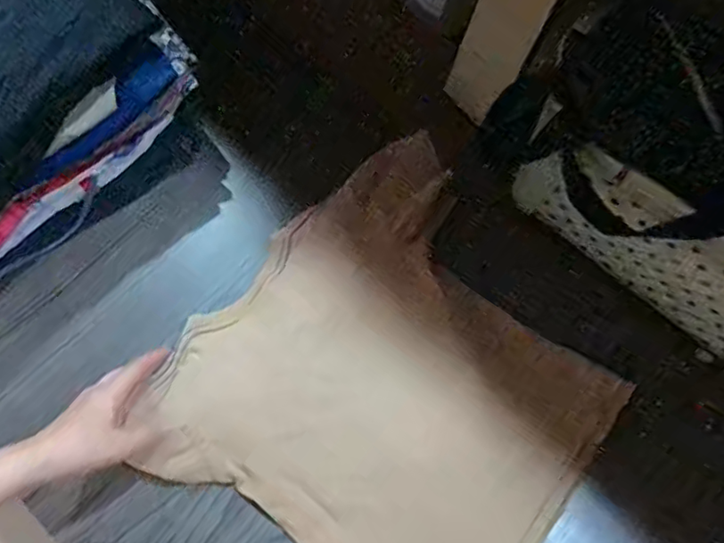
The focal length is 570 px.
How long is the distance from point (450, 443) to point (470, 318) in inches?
5.44

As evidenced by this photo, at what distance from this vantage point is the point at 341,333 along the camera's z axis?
61.5cm

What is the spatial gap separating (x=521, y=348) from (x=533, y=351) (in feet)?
0.044

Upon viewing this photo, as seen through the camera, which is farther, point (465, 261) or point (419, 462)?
point (465, 261)

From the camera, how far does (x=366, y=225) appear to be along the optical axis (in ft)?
2.151

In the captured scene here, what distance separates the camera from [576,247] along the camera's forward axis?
89.5 cm

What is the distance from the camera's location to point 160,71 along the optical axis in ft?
1.884

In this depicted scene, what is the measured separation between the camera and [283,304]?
624 millimetres

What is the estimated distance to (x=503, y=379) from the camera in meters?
0.619

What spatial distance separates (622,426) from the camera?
0.948m

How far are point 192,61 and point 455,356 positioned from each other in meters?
0.424

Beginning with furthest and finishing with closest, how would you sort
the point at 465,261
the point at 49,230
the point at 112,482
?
the point at 465,261 > the point at 49,230 > the point at 112,482

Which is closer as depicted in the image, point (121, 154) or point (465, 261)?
point (121, 154)

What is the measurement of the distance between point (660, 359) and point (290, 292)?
615 millimetres

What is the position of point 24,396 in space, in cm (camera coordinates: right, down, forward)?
(-36.7, 13.6, 56.9)

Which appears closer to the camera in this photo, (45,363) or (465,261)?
(45,363)

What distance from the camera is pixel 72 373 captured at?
59.1cm

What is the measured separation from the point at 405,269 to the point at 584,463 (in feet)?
0.894

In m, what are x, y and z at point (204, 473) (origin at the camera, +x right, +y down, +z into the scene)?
(-0.160, 0.205, 0.550)

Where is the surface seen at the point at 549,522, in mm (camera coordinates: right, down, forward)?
(185, 252, 582)

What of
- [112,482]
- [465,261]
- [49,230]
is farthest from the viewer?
[465,261]

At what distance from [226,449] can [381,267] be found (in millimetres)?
259

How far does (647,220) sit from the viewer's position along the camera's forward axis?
755mm
